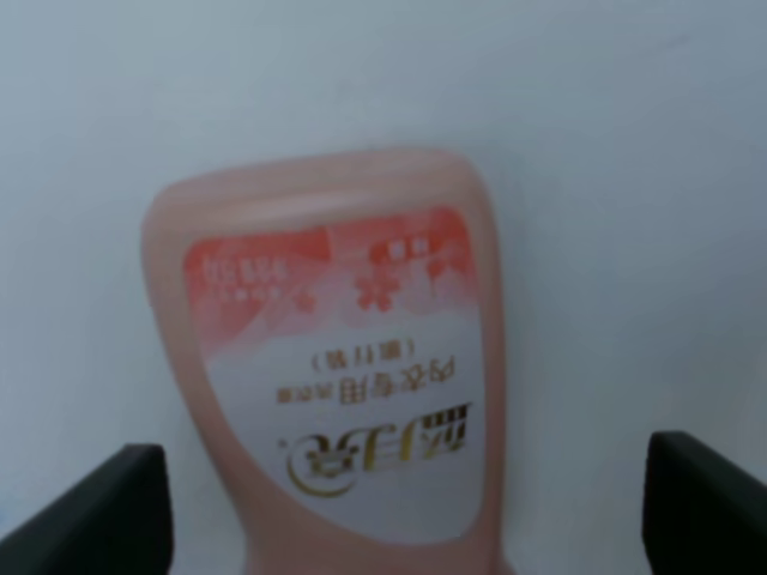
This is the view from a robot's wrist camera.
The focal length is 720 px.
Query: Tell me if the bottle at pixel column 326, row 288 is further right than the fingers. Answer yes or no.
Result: No.
